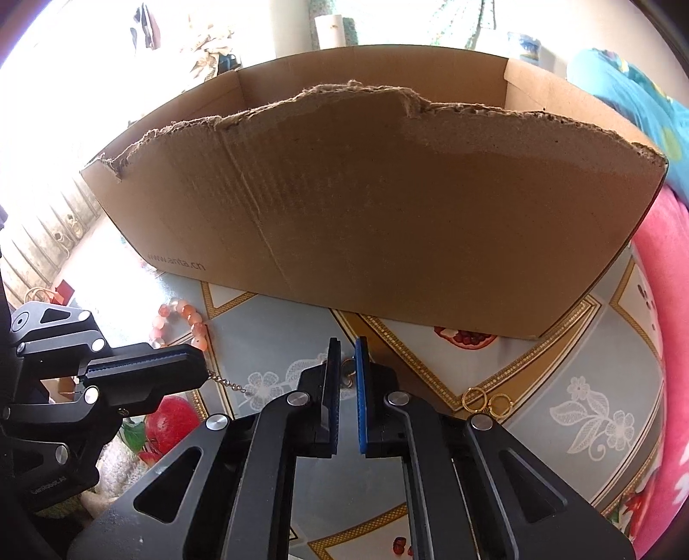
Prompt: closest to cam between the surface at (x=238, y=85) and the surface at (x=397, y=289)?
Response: The surface at (x=397, y=289) sits closer.

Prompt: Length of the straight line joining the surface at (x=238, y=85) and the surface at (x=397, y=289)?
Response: 299 mm or so.

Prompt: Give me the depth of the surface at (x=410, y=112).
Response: About 62 mm from the camera.

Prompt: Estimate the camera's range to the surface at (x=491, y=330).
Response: Looks like 133 mm.

